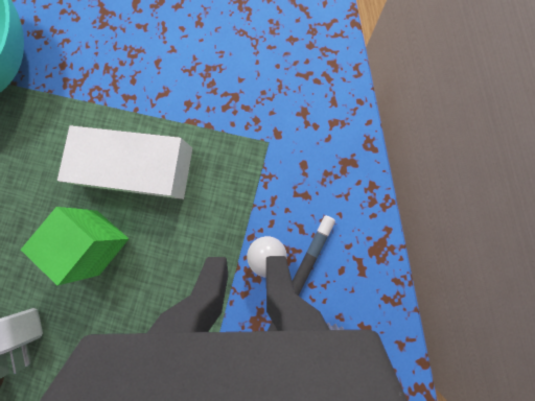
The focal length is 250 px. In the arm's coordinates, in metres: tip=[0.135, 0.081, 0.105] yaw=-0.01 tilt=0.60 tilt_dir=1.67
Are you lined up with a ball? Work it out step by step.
Ball: at (261, 252)
Spot straight below the gripper: (256, 257)
Gap right in the image ≈ 0.003 m
Gap up in the image ≈ 0.003 m
Image right, in the arm's axes = (cos(yaw), sin(yaw)) = (cos(-0.01), sin(-0.01)) = (1.000, -0.010)
Image up, in the arm's axes = (-sin(yaw), cos(yaw)) = (0.010, 1.000)
Move = gap right * image right + gap up * image up = 0.003 * (1.000, -0.010) + 0.003 * (0.010, 1.000) = (0.003, 0.003) m
New position = tip + move = (0.135, 0.081) + (0.003, 0.003) = (0.138, 0.084) m
Length of the move = sqrt(0.003^2 + 0.003^2) = 0.004 m
Lined up (within 0.02 m)? 0.004 < 0.02, so yes
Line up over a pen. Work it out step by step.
Pen: at (310, 257)
Spot straight below the gripper: (256, 257)
Gap right in the image ≈ 0.037 m
Gap up in the image ≈ -0.003 m
Image right, in the arm's axes = (cos(yaw), sin(yaw)) = (cos(-0.01), sin(-0.01)) = (1.000, -0.010)
Image up, in the arm's axes = (-sin(yaw), cos(yaw)) = (0.010, 1.000)
Move = gap right * image right + gap up * image up = 0.037 * (1.000, -0.010) + (-0.003) * (0.010, 1.000) = (0.037, -0.003) m
New position = tip + move = (0.135, 0.081) + (0.037, -0.003) = (0.172, 0.078) m
Length of the move = sqrt(0.037^2 + (-0.003)^2) = 0.037 m
Lined up to begin with (within 0.02 m)? 0.037 >= 0.02, so no
